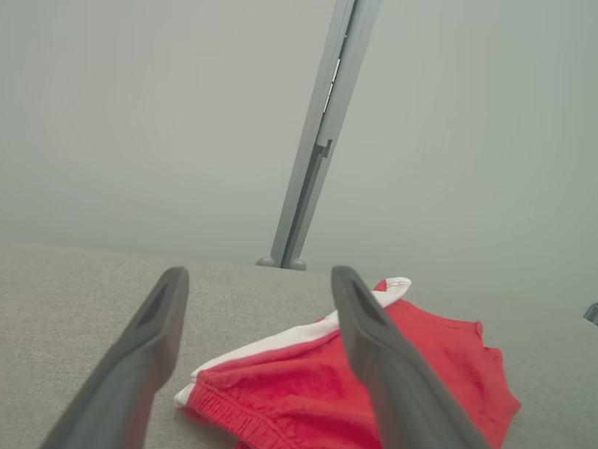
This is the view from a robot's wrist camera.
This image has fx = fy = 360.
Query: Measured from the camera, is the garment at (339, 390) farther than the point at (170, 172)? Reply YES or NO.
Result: NO
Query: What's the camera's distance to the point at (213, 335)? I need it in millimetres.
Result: About 294 millimetres.
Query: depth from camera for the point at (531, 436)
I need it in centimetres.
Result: Roughly 29.2 centimetres.
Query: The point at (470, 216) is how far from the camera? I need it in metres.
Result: 0.856 metres.
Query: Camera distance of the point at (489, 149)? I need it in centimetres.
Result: Estimated at 79.9 centimetres.
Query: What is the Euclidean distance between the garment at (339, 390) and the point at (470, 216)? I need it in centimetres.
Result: Around 73.4 centimetres.
